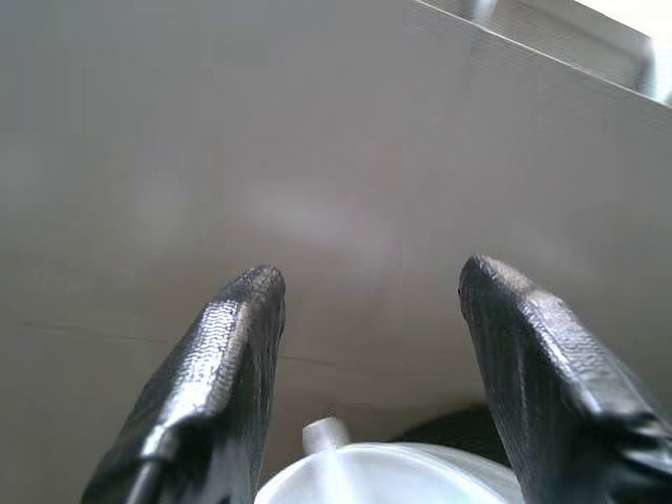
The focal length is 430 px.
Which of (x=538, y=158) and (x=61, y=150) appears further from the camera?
(x=538, y=158)

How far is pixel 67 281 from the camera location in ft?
0.798

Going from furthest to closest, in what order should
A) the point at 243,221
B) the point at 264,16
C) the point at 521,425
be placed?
1. the point at 243,221
2. the point at 264,16
3. the point at 521,425

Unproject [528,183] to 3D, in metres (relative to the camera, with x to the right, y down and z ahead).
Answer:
(0.124, -0.041, 0.275)

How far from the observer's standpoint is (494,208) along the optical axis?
10.96 inches

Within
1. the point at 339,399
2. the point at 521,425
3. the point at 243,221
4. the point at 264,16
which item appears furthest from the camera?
the point at 339,399

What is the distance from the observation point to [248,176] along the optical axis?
23.5 centimetres

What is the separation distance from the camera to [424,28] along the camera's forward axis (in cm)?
21.9

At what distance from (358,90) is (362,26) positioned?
0.100 feet

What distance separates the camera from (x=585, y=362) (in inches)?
2.38

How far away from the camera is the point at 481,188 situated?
27.0 cm

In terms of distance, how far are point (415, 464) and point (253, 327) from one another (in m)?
0.270

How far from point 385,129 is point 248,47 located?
8.4cm

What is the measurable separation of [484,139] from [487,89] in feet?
0.093

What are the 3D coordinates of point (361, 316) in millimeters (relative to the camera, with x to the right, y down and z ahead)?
(18, 48, 298)

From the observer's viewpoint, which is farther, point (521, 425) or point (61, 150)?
point (61, 150)

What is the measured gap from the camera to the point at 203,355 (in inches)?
2.52

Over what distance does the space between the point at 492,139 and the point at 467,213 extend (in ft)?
0.161

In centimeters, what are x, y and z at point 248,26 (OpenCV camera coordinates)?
(-4.2, -10.4, 20.1)

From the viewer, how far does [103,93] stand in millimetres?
200

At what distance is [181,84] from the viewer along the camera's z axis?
8.10 inches

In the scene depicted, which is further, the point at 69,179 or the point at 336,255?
the point at 336,255

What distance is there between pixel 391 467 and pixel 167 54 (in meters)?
0.284
